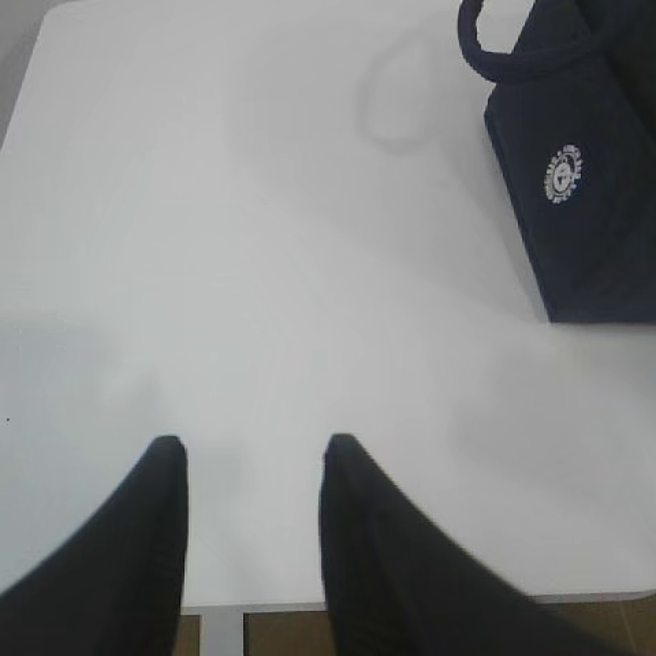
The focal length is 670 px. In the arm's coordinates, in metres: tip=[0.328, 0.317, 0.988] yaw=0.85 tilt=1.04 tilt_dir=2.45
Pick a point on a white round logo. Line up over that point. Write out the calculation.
White round logo: pixel (562, 172)
Going straight down, the gripper lands: below the image
Error right in the image ≈ 0.158 m
Error up in the image ≈ 0.229 m
Image right, in the arm's axes = (cos(yaw), sin(yaw)) = (cos(0.85), sin(0.85)) = (0.660, 0.751)
Image up, in the arm's axes = (-sin(yaw), cos(yaw)) = (-0.751, 0.660)
Move = error right * image right + error up * image up = 0.158 * (0.660, 0.751) + 0.229 * (-0.751, 0.660) = (-0.068, 0.270) m
Goal = tip + move = (0.328, 0.317) + (-0.068, 0.270) = (0.260, 0.587) m
Length of the move = sqrt((-0.068)^2 + 0.270^2) = 0.278 m
Lined up already (within 0.02 m)? 0.278 >= 0.02, so no
